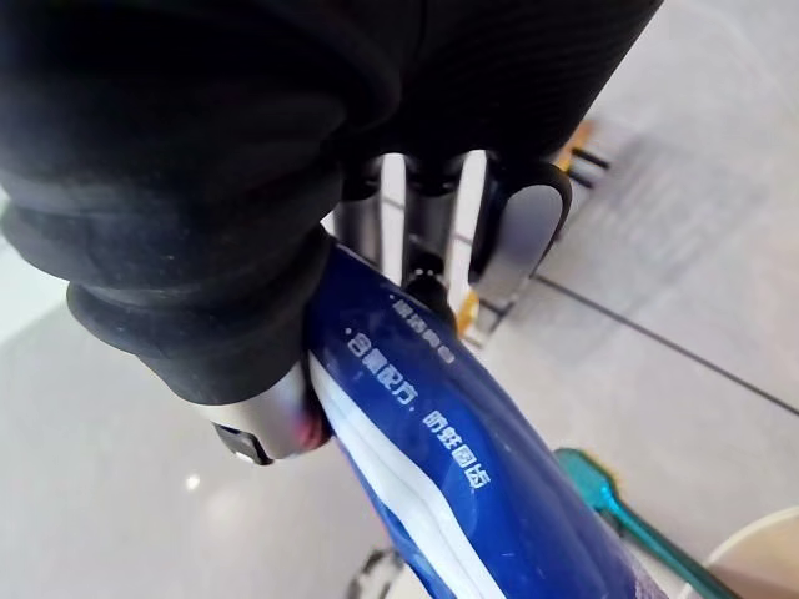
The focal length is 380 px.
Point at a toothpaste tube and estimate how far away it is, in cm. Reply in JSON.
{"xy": [542, 542], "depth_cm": 9.6}
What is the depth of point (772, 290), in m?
0.347
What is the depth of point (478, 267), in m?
0.123
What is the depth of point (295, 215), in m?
0.062
